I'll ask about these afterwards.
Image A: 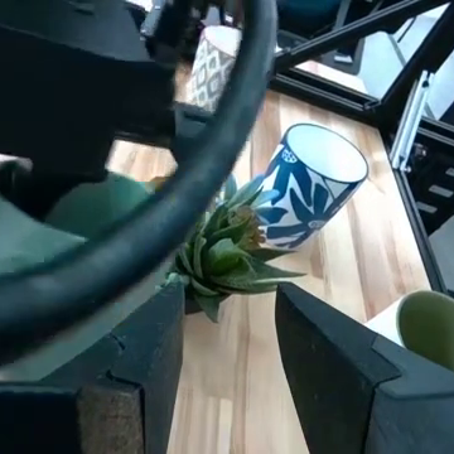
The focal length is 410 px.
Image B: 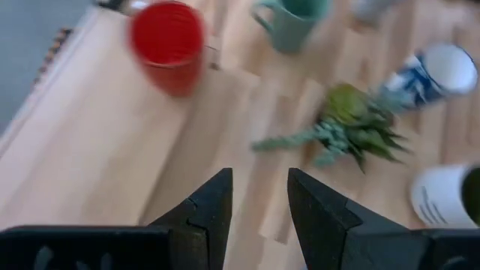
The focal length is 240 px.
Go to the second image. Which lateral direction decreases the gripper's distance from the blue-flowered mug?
Right
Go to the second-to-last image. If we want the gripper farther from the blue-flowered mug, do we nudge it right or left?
Left
